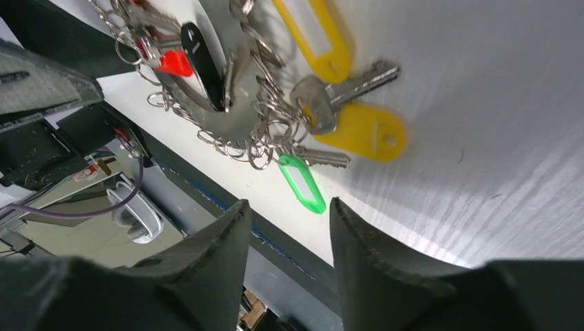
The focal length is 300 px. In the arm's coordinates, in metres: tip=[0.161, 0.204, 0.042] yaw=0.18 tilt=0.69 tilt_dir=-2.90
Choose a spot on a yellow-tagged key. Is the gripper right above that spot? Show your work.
Yellow-tagged key: pixel (323, 48)
Spot straight below the gripper: (321, 170)
Error right in the picture ≈ -0.006 m
Error up in the picture ≈ 0.070 m
Picture right, in the arm's axes = (cos(yaw), sin(yaw)) = (cos(0.18), sin(0.18)) = (0.984, 0.179)
Picture up, in the arm's axes = (-sin(yaw), cos(yaw)) = (-0.179, 0.984)
Move = error right × picture right + error up × picture up = -0.006 × (0.984, 0.179) + 0.070 × (-0.179, 0.984) = (-0.018, 0.068) m
Target = tip + move = (0.161, 0.204) + (-0.018, 0.068) = (0.143, 0.272) m
Length of the move = √((-0.018)² + 0.068²) = 0.070 m
Lined up (within 0.02 m)? 0.070 ≥ 0.02, so no
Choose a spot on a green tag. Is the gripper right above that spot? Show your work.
Green tag: pixel (295, 170)
Spot straight below the gripper: (321, 170)
Error right in the picture ≈ -0.017 m
Error up in the picture ≈ -0.012 m
Picture right, in the arm's axes = (cos(yaw), sin(yaw)) = (cos(0.18), sin(0.18)) = (0.984, 0.179)
Picture up, in the arm's axes = (-sin(yaw), cos(yaw)) = (-0.179, 0.984)
Move = error right × picture right + error up × picture up = -0.017 × (0.984, 0.179) + (-0.012) × (-0.179, 0.984) = (-0.015, -0.015) m
Target = tip + move = (0.161, 0.204) + (-0.015, -0.015) = (0.146, 0.189) m
Length of the move = √((-0.015)² + (-0.015)²) = 0.021 m
Lined up (within 0.02 m)? 0.021 ≥ 0.02, so no
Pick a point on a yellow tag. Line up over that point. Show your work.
Yellow tag: pixel (370, 134)
Spot straight below the gripper: (321, 170)
Error right in the picture ≈ 0.021 m
Error up in the picture ≈ 0.042 m
Picture right, in the arm's axes = (cos(yaw), sin(yaw)) = (cos(0.18), sin(0.18)) = (0.984, 0.179)
Picture up, in the arm's axes = (-sin(yaw), cos(yaw)) = (-0.179, 0.984)
Move = error right × picture right + error up × picture up = 0.021 × (0.984, 0.179) + 0.042 × (-0.179, 0.984) = (0.013, 0.045) m
Target = tip + move = (0.161, 0.204) + (0.013, 0.045) = (0.174, 0.249) m
Length of the move = √(0.013² + 0.045²) = 0.047 m
Lined up before moving (within 0.02 m)? 0.047 ≥ 0.02, so no
